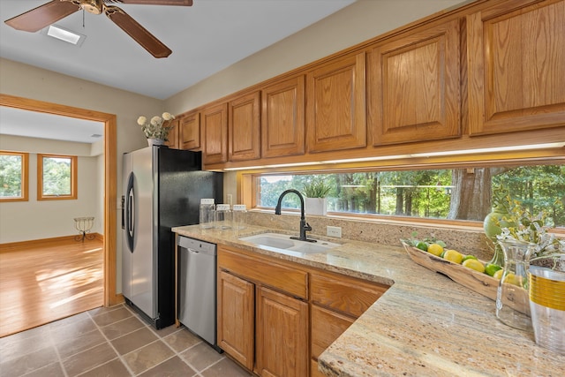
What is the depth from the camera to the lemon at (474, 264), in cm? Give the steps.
Opposite edges: (463, 261), (484, 270)
Physical size across the view ≈ 9.6 cm
Size in the image = √((484 − 463)² + (270 − 261)²) = 23 px
Focal length ≈ 240 px
Distance = focal length × physical size / size in the image = 240 × 9.6 / 23 = 100.2 cm
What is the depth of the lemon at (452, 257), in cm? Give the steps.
Opposite edges: (444, 253), (463, 259)
Physical size across the view ≈ 9.2 cm
Size in the image = √((463 − 444)² + (259 − 253)²) = 20 px
Distance = focal length × physical size / size in the image = 240 × 9.2 / 20 = 110.4 cm
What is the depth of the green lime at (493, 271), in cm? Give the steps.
Opposite edges: (485, 267), (501, 271)
Physical size across the view ≈ 6.6 cm
Size in the image = √((501 − 485)² + (271 − 267)²) = 16 px
Distance = focal length × physical size / size in the image = 240 × 6.6 / 16 = 99.0 cm
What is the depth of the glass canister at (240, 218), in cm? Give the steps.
Opposite edges: (239, 204), (239, 229)
Physical size across the view ≈ 26.9 cm
Size in the image = 229 − 204 = 25 px
Distance = focal length × physical size / size in the image = 240 × 26.9 / 25 = 258.2 cm
